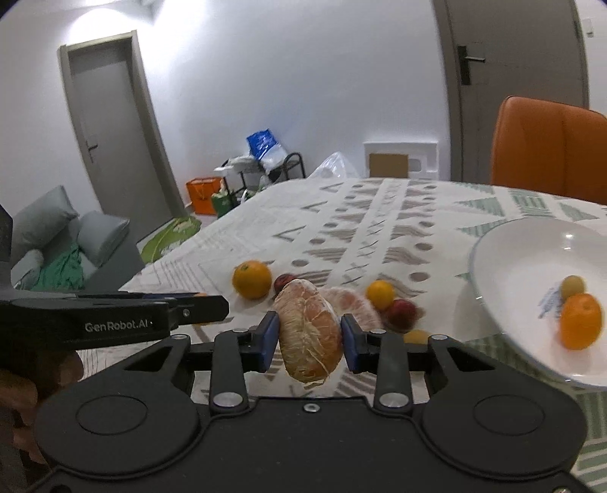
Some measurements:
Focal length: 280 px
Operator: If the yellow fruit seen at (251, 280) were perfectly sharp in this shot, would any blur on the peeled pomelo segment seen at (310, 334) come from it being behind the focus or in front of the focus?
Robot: in front of the focus
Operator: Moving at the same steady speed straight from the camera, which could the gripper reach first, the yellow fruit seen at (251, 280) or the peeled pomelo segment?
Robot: the peeled pomelo segment
